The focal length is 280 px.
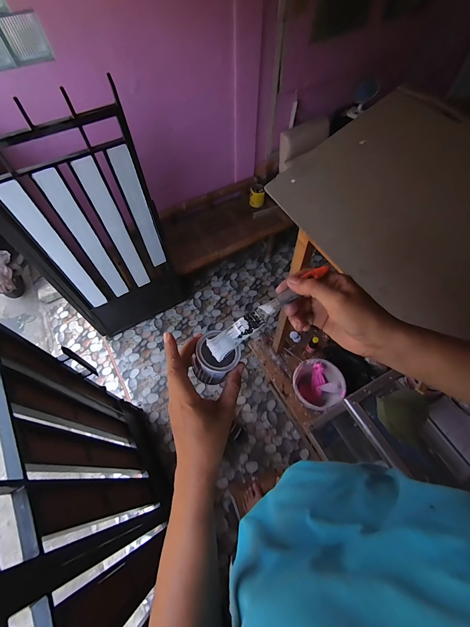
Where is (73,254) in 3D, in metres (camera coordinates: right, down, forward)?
(-0.966, -0.353, 1.669)

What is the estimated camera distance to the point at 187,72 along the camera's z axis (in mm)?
2108

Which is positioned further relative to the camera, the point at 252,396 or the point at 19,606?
the point at 252,396

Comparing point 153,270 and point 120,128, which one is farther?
point 153,270

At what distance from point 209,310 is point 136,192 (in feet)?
4.074

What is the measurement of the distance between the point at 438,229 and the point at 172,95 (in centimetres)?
223.7

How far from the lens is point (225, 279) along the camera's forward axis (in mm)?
2742

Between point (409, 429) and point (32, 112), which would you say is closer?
point (409, 429)

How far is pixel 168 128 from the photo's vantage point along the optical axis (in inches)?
90.76

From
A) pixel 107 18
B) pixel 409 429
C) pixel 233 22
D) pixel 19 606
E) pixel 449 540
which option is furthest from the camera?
pixel 233 22

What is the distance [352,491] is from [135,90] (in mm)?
2618

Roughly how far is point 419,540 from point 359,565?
0.056 meters

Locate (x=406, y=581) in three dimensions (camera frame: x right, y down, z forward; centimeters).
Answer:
(13.3, 20.8, 21.7)

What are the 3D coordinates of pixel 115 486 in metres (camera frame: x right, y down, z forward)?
(-0.453, 0.654, 1.055)

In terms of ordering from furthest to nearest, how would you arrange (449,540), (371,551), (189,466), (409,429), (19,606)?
(409,429) → (19,606) → (189,466) → (371,551) → (449,540)

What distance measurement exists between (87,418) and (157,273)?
1225 mm

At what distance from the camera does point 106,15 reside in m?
1.673

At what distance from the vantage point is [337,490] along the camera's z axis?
0.371 meters

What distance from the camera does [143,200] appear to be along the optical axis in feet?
5.355

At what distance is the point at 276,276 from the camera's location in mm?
2786

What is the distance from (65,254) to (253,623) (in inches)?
72.48

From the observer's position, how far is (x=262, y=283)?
8.914 ft

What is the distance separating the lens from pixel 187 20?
1.914 meters
